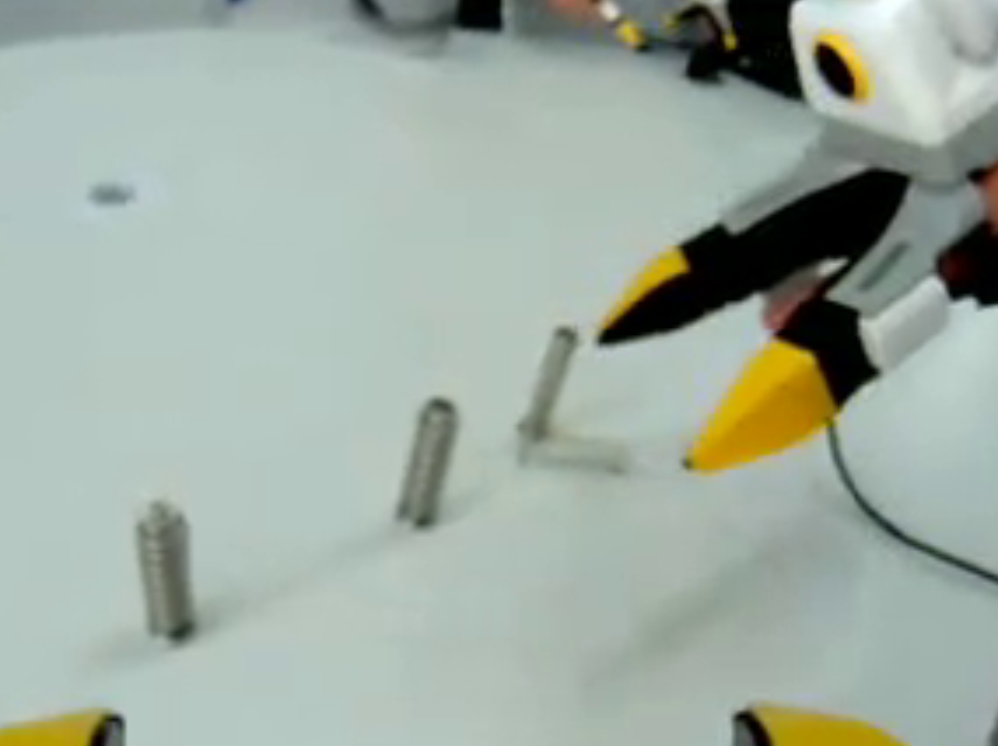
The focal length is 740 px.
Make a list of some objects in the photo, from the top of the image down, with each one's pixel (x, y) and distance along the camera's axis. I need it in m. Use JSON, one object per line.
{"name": "metal spring", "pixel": [562, 348], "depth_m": 0.322}
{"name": "metal spring", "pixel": [435, 432], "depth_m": 0.270}
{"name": "metal spring", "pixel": [162, 534], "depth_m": 0.199}

